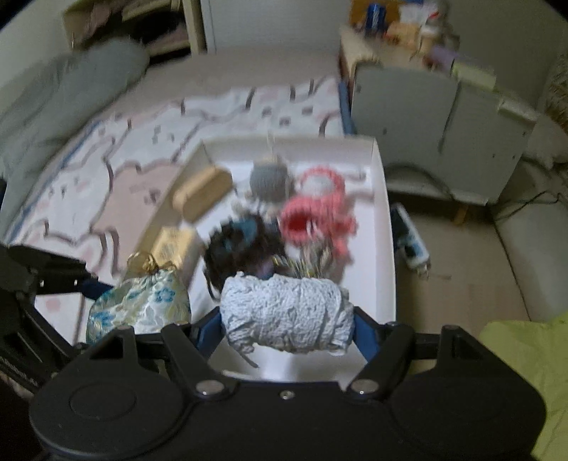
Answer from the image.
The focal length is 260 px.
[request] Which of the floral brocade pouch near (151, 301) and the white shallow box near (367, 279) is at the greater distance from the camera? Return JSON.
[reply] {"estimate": "white shallow box"}
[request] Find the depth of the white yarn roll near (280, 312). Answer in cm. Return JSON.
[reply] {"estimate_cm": 11.5}
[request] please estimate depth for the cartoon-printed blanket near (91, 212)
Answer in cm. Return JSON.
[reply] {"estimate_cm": 38.7}
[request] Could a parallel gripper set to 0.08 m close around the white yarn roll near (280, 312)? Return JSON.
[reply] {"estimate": true}
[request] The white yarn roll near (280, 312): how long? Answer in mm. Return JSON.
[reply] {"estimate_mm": 62}
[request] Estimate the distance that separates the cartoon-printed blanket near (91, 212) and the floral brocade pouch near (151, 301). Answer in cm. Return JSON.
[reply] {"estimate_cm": 37.2}
